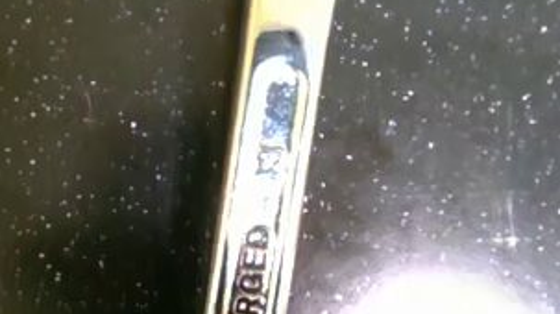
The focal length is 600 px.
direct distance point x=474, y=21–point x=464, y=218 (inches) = 1.3
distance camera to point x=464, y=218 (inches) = 4.1
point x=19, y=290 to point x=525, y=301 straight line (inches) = 3.3
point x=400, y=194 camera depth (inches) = 4.0
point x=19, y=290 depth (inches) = 3.5
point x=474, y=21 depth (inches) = 4.1
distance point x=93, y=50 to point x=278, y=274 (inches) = 1.8
